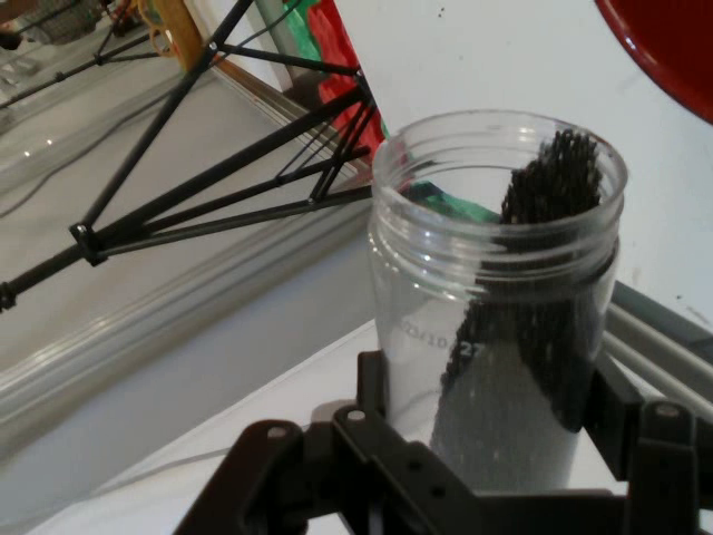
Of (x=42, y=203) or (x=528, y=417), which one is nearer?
(x=528, y=417)

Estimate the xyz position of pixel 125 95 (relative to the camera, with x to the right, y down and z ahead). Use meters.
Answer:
(-0.973, -0.731, 2.869)

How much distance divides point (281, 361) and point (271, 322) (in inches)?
4.27

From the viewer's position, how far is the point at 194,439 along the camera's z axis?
0.89 meters

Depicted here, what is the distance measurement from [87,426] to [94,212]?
0.33 meters

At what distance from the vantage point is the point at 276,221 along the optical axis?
1145 millimetres

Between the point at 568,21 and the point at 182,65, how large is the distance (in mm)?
1793

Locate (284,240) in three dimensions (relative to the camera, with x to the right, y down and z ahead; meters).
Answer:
(-0.120, -0.047, 1.135)

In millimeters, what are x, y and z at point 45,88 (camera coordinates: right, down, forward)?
(-1613, -934, 3533)

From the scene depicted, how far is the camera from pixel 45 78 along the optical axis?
3.60 meters

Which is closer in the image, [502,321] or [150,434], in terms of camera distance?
[502,321]

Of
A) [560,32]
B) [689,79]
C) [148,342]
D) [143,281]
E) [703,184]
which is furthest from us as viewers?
[143,281]

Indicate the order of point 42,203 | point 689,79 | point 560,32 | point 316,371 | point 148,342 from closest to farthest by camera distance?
1. point 689,79
2. point 560,32
3. point 316,371
4. point 148,342
5. point 42,203

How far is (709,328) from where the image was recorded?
430 mm

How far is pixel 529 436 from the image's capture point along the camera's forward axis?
157 mm

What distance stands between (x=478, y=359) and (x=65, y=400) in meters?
1.04

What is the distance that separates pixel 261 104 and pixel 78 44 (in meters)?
2.16

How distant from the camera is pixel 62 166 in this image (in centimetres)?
233.0

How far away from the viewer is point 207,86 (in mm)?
2606

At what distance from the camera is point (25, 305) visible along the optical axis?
4.634 ft

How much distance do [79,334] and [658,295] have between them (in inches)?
35.28

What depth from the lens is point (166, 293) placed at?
3.635 ft

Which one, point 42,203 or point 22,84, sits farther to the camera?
point 22,84
